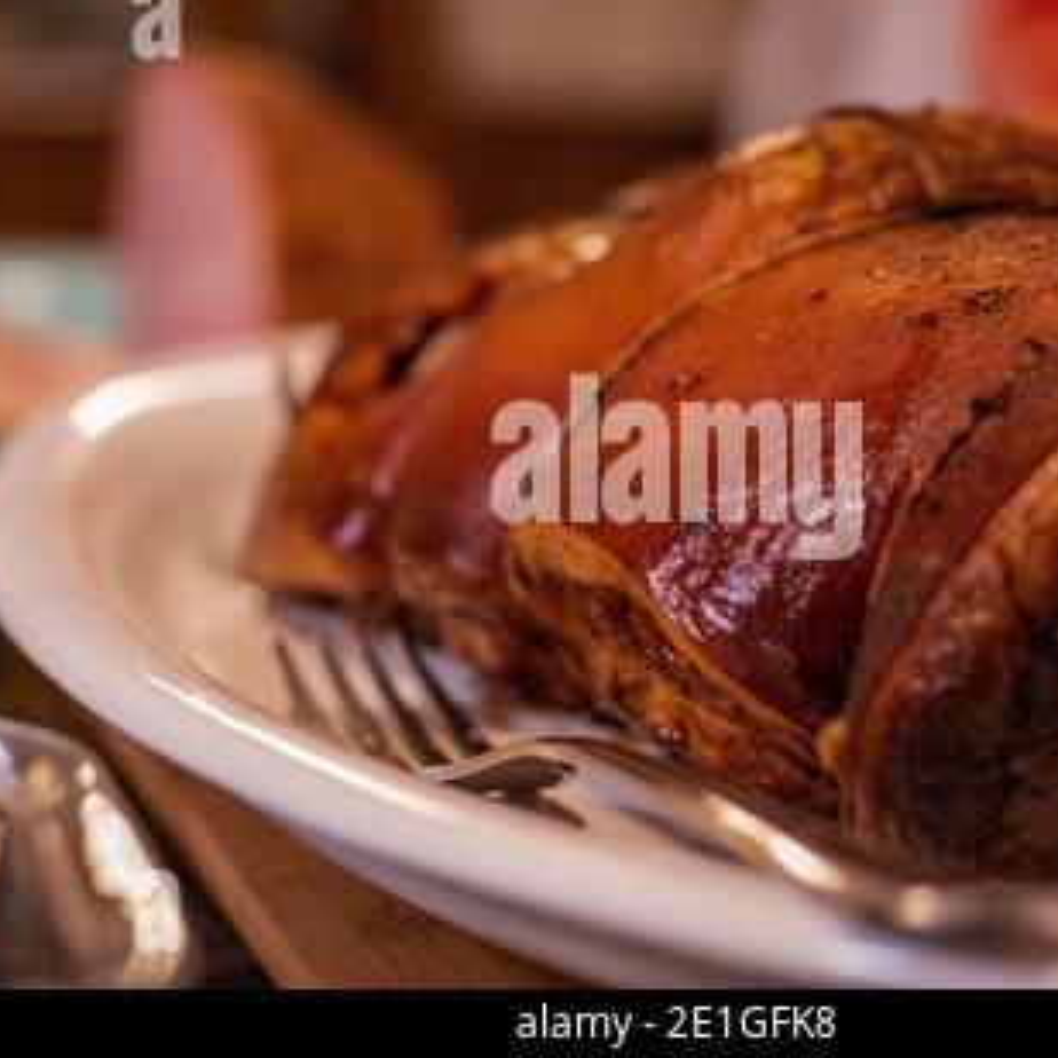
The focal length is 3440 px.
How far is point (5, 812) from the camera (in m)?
0.716
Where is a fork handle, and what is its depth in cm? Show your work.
Position in the image: (812, 860)
Edge pixels: (496, 750), (1052, 956)
Apparent size = sqrt((1052 - 496)^2 + (956 - 750)^2) = 593 px
True size: about 10.2 cm
Distance = focal length * true size / apparent size = 3440 * 10.2 / 593 = 59.2 cm
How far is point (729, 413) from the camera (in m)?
0.694
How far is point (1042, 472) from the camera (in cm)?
61.2
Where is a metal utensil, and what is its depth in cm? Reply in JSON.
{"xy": [647, 778], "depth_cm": 64.5}
